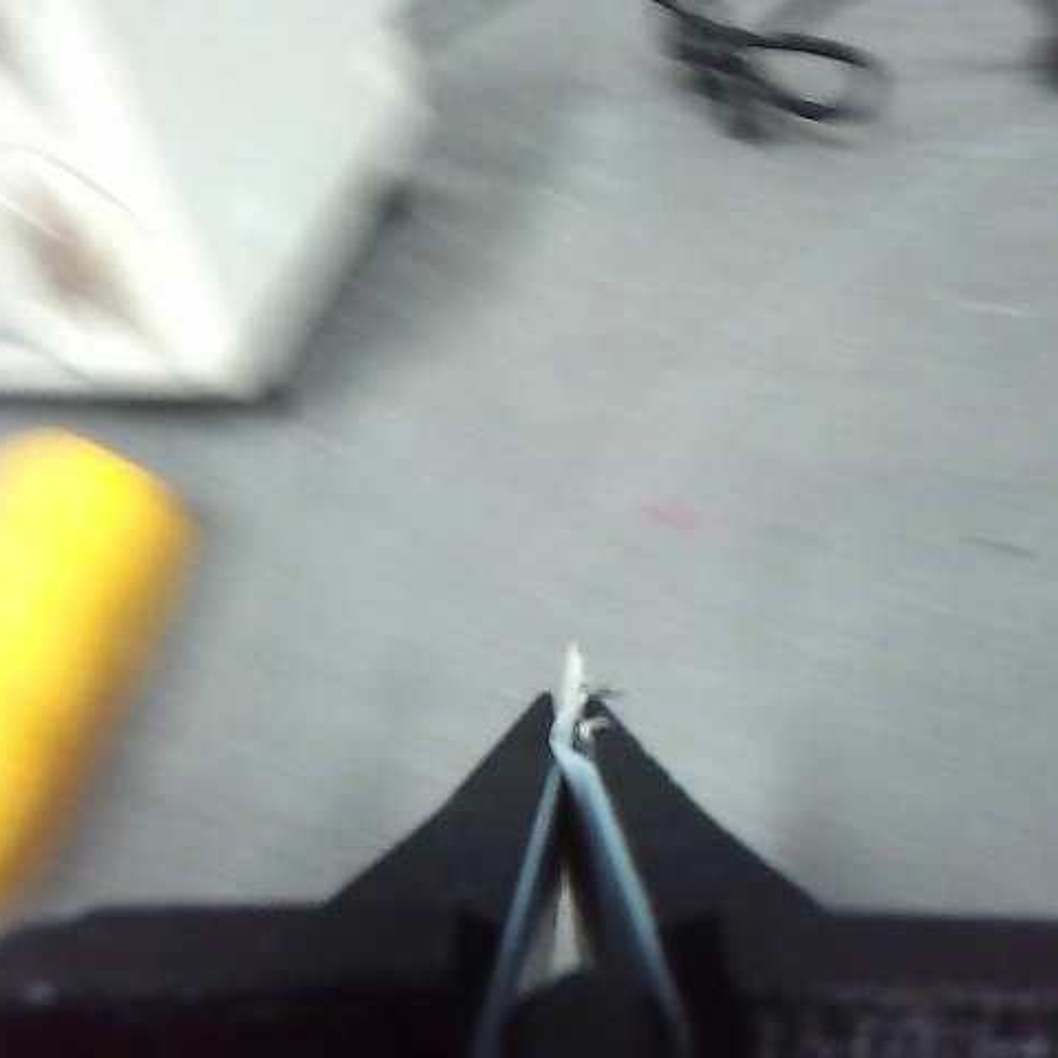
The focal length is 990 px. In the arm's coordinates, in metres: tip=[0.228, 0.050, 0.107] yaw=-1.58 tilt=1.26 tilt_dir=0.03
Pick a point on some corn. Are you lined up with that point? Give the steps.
Corn: pixel (3, 673)
Where the gripper would land, going straight down: (620, 1028)
Gap right in the picture ≈ -0.137 m
Gap up in the picture ≈ 0.069 m
Picture right, in the arm's axes = (cos(yaw), sin(yaw)) = (cos(-1.58), sin(-1.58)) = (-0.009, -1.000)
Picture up, in the arm's axes = (-sin(yaw), cos(yaw)) = (1.000, -0.009)
Move = gap right * picture right + gap up * picture up = -0.137 * (-0.009, -1.000) + 0.069 * (1.000, -0.009) = (0.070, 0.136) m
New position = tip + move = (0.228, 0.050) + (0.070, 0.136) = (0.298, 0.186) m
Length of the move = sqrt(0.070^2 + 0.136^2) = 0.153 m
Lined up (within 0.02 m)? 0.153 >= 0.02, so no
